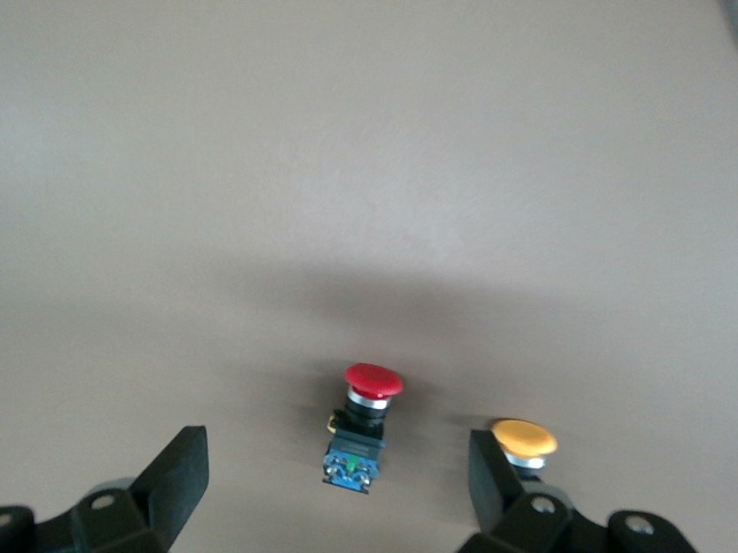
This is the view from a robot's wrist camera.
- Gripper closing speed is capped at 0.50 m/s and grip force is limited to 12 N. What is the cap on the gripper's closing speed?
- 0.50 m/s
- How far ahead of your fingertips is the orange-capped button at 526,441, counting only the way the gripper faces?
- That'd be 115mm.
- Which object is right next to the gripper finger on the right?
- The button with the yellow-orange cap is next to it.
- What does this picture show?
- Two push buttons, one red and one yellow-orange, lie on a plain pale surface with a black robot gripper's fingers at the lower edge.
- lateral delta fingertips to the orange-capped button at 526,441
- Just about 112mm right.
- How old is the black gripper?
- Can't tell from the photo
